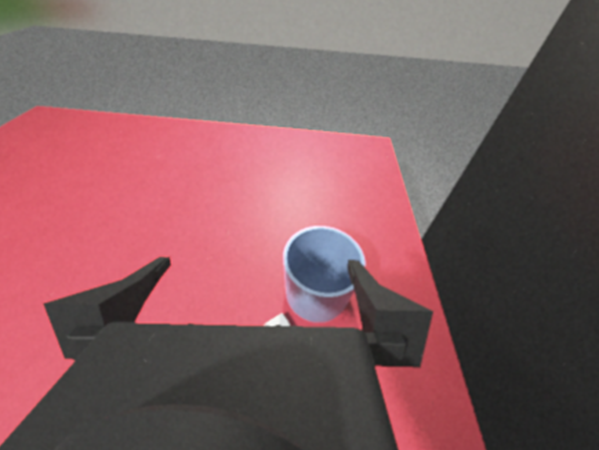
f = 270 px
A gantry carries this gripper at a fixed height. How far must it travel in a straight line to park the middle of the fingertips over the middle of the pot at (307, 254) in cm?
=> 13.1 centimeters.
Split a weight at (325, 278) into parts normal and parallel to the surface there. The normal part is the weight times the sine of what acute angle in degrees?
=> 90°.
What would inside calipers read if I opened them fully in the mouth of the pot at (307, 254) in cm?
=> 10.1 centimeters.
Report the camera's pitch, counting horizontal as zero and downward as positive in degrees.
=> 50°.
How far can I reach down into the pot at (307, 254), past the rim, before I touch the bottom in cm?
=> 9.0 centimeters.
